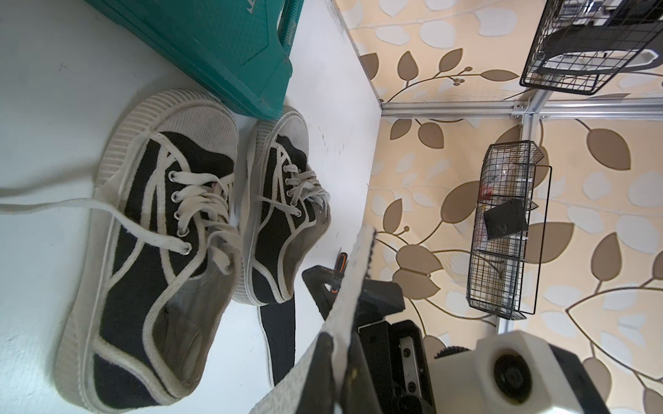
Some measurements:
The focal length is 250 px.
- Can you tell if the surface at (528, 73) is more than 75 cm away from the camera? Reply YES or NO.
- NO.
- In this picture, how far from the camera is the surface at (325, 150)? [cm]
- 48.9 cm.
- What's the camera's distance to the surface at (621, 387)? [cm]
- 53.0 cm.
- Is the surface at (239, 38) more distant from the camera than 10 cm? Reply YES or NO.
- YES.
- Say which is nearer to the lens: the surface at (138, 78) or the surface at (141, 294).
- The surface at (141, 294).
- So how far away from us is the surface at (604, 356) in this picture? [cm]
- 54.7 cm.
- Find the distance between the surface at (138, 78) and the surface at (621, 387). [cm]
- 97.7 cm.
